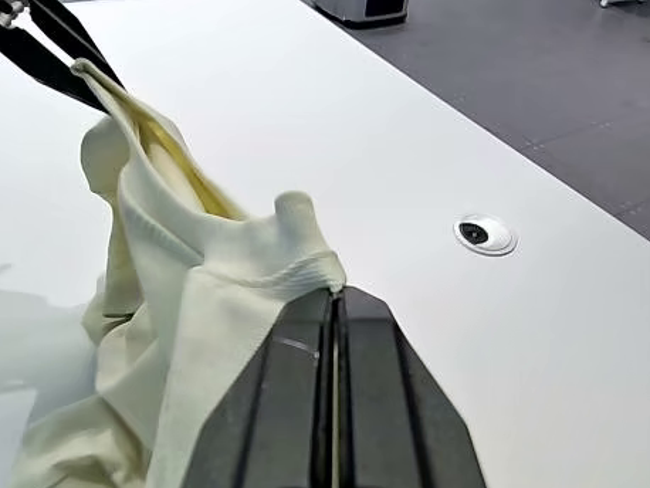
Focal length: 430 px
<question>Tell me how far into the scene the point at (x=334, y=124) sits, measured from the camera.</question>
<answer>54.8 cm or so.</answer>
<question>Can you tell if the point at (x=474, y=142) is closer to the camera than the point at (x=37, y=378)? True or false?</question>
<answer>False</answer>
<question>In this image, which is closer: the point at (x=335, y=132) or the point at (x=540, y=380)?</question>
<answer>It looks like the point at (x=540, y=380) is nearer.</answer>
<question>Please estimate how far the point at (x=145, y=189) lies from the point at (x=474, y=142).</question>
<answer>Straight line: 45.1 cm.</answer>
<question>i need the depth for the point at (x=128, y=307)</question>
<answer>27.0 cm or so.</answer>
